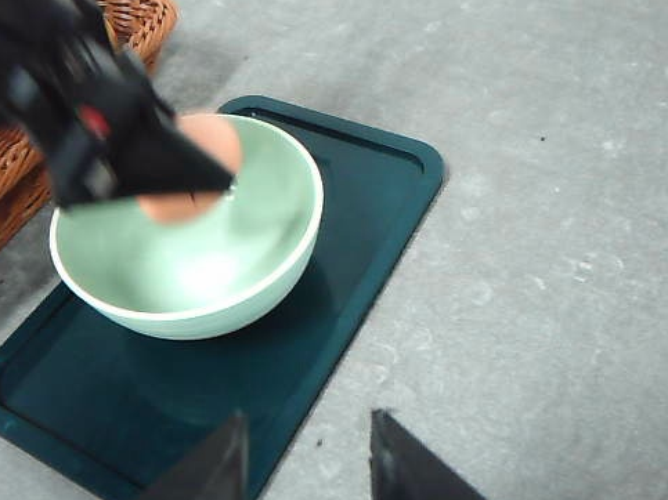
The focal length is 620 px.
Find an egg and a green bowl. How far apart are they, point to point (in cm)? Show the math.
Egg: at (209, 131), depth ~ 31.5 cm
Green bowl: at (198, 278), depth ~ 34.7 cm
Difference in the image plane ~ 7.4 cm
Depth difference = 34.7 - 31.5 = 3.2 cm
Distance = sqrt(difference in the image plane**2 + depth difference**2) = sqrt(7.4**2 + 3.2**2) = 8.1 cm
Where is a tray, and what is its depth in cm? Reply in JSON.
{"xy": [103, 401], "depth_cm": 31.5}
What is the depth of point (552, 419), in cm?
29.1
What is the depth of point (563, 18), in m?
0.46
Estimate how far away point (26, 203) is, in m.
0.39
